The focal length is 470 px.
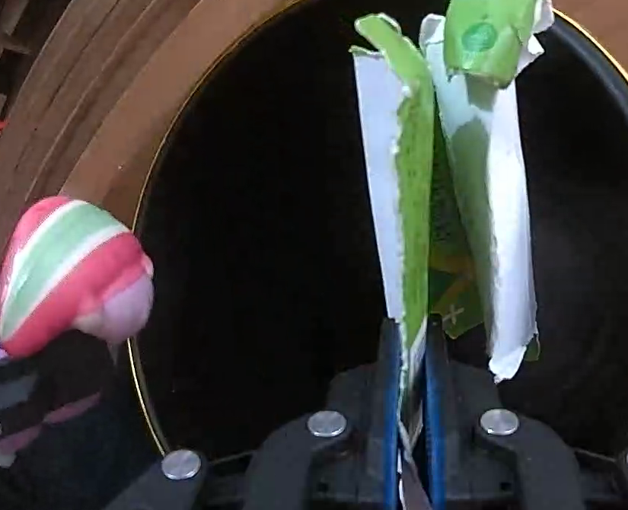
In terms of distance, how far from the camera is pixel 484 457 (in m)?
0.072

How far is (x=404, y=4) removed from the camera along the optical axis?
178mm

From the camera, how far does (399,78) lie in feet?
0.308

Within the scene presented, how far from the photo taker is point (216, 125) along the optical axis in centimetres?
24.3

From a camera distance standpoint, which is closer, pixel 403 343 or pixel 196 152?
pixel 403 343

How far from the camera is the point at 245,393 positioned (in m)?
0.263

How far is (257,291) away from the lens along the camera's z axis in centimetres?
29.2

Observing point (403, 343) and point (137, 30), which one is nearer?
point (403, 343)

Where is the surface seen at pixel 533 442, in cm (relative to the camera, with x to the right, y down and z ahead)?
(3.5, 3.3, 6.8)

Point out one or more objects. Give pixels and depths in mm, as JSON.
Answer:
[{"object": "toy", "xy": [67, 282], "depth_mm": 121}]

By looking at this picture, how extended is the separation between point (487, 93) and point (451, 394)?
6.5cm

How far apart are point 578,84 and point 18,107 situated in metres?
0.675

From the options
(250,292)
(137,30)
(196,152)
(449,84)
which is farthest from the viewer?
(137,30)

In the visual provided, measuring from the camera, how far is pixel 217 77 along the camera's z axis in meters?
0.226

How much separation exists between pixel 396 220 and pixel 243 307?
0.193 m

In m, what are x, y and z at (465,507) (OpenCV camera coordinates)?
(0.022, 0.041, 0.065)

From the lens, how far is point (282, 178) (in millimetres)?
279
